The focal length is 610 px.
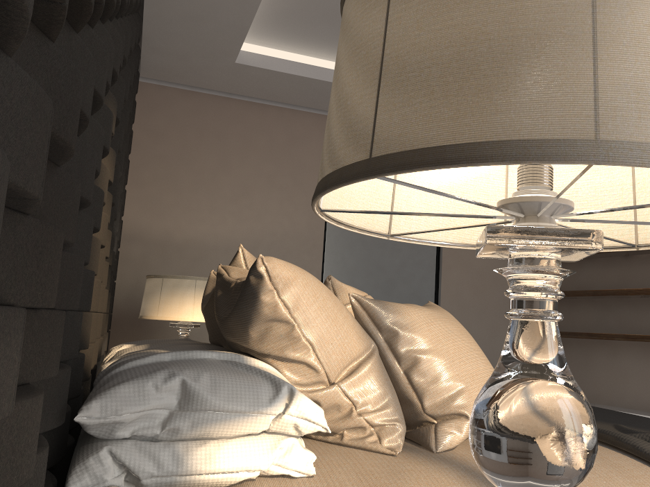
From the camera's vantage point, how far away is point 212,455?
1.15 m

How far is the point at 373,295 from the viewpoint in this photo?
4.74m

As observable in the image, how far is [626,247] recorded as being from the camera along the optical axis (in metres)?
0.76

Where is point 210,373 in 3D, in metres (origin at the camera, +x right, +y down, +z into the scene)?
(-0.22, 0.25, 1.23)

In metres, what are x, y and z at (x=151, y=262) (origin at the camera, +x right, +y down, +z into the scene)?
(-1.16, 0.13, 4.27)

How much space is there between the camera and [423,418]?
1510mm

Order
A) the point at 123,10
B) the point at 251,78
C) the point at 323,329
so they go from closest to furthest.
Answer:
the point at 323,329 < the point at 123,10 < the point at 251,78

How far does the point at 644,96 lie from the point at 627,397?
15.3 ft

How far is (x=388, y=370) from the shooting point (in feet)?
5.13

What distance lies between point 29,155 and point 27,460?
0.37 m

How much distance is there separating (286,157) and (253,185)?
0.33 m

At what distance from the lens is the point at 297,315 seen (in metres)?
1.41

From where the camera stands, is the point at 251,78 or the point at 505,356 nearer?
the point at 505,356

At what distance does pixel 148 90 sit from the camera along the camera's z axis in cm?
439

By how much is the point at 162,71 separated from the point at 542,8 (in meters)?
4.05

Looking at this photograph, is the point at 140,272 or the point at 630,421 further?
the point at 140,272

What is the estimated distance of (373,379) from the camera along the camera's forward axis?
58.2 inches

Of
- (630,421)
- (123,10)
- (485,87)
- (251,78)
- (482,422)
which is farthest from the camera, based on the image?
(251,78)

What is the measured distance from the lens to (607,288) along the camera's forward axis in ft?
15.2

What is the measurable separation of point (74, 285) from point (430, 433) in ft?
2.81

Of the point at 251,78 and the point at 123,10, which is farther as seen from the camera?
the point at 251,78

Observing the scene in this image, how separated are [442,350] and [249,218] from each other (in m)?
3.07

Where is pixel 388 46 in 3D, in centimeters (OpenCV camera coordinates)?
(5, -16, 50)
